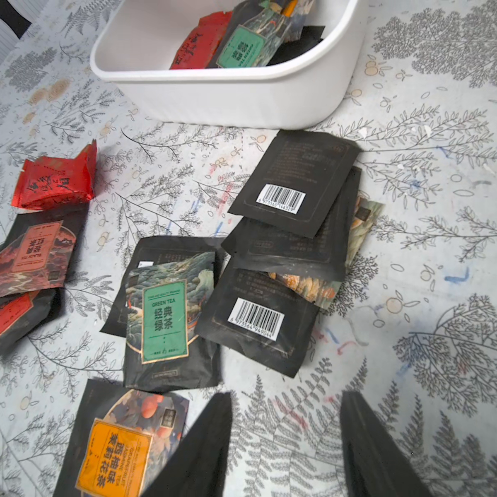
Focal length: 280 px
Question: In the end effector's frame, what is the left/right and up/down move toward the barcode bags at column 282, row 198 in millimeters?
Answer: left 4 mm, up 28 mm

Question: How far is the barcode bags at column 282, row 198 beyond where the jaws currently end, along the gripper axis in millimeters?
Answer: roughly 134 mm

